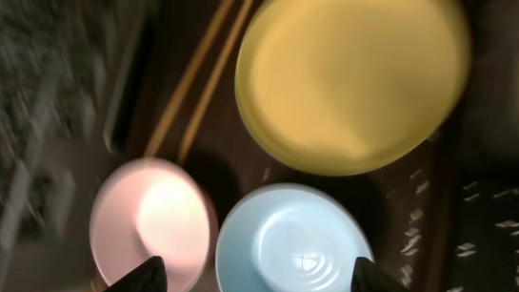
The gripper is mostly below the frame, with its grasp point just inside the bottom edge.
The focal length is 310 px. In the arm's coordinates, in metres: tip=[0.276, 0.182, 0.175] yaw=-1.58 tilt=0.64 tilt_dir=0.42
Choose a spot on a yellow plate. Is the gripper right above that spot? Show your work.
Yellow plate: at (351, 73)
Going straight down, the gripper lands at: (318, 241)
Error right in the picture ≈ 0.034 m
Error up in the picture ≈ 0.149 m
Picture right, in the arm's axes = (cos(yaw), sin(yaw)) = (cos(-1.58), sin(-1.58)) = (-0.009, -1.000)
Picture up, in the arm's axes = (-sin(yaw), cos(yaw)) = (1.000, -0.009)
Move = error right * picture right + error up * picture up = 0.034 * (-0.009, -1.000) + 0.149 * (1.000, -0.009) = (0.149, -0.035) m
Target = tip + move = (0.276, 0.182) + (0.149, -0.035) = (0.425, 0.147) m
Length of the move = sqrt(0.149^2 + (-0.035)^2) = 0.153 m
Lined up (within 0.02 m)? 0.153 >= 0.02, so no
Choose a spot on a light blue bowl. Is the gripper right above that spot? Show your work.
Light blue bowl: at (292, 242)
Going straight down, the gripper lands at: (318, 241)
Error right in the picture ≈ -0.022 m
Error up in the picture ≈ -0.002 m
Picture right, in the arm's axes = (cos(yaw), sin(yaw)) = (cos(-1.58), sin(-1.58)) = (-0.009, -1.000)
Picture up, in the arm's axes = (-sin(yaw), cos(yaw)) = (1.000, -0.009)
Move = error right * picture right + error up * picture up = -0.022 * (-0.009, -1.000) + (-0.002) * (1.000, -0.009) = (-0.002, 0.022) m
Target = tip + move = (0.276, 0.182) + (-0.002, 0.022) = (0.274, 0.204) m
Length of the move = sqrt((-0.002)^2 + 0.022^2) = 0.022 m
Lined up (within 0.02 m)? 0.022 >= 0.02, so no
